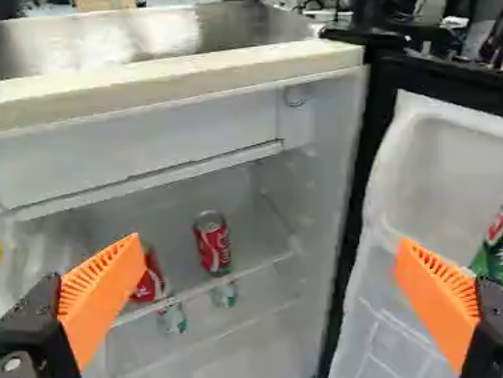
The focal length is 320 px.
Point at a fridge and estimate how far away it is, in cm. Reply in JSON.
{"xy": [329, 156], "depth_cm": 44.2}
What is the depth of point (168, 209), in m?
0.74
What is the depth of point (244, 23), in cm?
41.1
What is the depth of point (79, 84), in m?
0.24
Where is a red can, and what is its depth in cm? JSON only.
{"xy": [210, 226], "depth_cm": 53.0}
